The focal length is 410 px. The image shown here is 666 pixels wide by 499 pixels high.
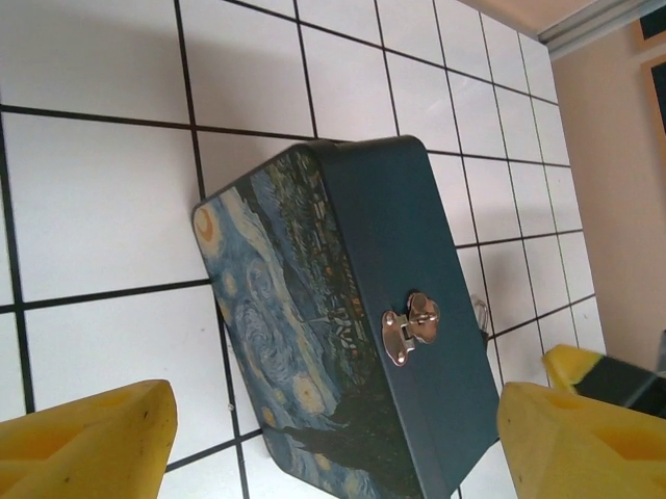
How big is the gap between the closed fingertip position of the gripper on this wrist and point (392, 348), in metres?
0.075

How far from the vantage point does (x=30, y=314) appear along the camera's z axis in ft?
0.652

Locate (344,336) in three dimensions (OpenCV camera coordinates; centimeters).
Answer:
(0.6, 3.5, 17.3)

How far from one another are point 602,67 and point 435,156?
1.376 feet

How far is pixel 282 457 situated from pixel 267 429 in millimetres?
19

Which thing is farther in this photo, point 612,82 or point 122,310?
point 612,82

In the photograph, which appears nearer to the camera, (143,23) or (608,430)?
(608,430)

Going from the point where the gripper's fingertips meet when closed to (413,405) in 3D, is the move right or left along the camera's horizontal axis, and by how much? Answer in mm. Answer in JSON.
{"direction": "right", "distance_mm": 33}

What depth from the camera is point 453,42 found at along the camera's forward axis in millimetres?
473

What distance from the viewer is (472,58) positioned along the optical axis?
0.496m

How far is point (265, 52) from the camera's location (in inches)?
12.12

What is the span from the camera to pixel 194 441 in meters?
0.237

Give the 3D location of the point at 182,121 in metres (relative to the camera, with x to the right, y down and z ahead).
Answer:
(-0.094, -0.083, 0.261)

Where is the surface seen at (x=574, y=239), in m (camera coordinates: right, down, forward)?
(0.361, -0.018, 0.604)

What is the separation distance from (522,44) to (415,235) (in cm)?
55.3

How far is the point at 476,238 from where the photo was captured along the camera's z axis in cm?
44.5

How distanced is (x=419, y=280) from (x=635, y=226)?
59.9 cm

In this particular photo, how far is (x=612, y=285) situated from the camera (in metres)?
0.634

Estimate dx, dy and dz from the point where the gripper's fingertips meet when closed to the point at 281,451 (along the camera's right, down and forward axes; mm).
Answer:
(-32, 87, 155)

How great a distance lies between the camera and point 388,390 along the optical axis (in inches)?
6.43

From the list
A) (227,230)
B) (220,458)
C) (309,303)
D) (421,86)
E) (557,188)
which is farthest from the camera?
(557,188)

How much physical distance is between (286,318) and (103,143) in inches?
5.68

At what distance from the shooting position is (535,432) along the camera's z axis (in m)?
0.079

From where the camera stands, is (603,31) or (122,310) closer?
(122,310)

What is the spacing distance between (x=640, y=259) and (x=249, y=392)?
0.627 metres

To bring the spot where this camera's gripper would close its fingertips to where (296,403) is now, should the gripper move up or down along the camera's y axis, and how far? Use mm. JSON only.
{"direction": "down", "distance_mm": 47}

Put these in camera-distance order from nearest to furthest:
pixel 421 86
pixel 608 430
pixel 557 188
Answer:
1. pixel 608 430
2. pixel 421 86
3. pixel 557 188
